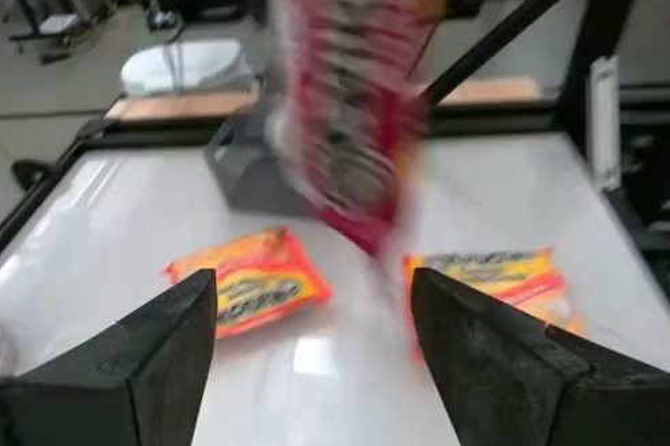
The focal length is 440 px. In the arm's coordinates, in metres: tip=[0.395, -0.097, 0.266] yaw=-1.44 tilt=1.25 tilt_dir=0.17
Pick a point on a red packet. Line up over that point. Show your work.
Red packet: pixel (354, 99)
Spot straight below the gripper: (316, 294)
Error right in the picture ≈ 0.010 m
Error up in the picture ≈ 0.004 m
Picture right, in the arm's axes = (cos(yaw), sin(yaw)) = (cos(-1.44), sin(-1.44)) = (0.130, -0.991)
Picture up, in the arm's axes = (-sin(yaw), cos(yaw)) = (0.991, 0.130)
Move = error right × picture right + error up × picture up = 0.010 × (0.130, -0.991) + 0.004 × (0.991, 0.130) = (0.005, -0.009) m
Goal = tip + move = (0.395, -0.097) + (0.005, -0.009) = (0.400, -0.106) m
Length of the move = √(0.005² + (-0.009)²) = 0.010 m
Already lined up (within 0.02 m)? 0.010 < 0.02, so yes
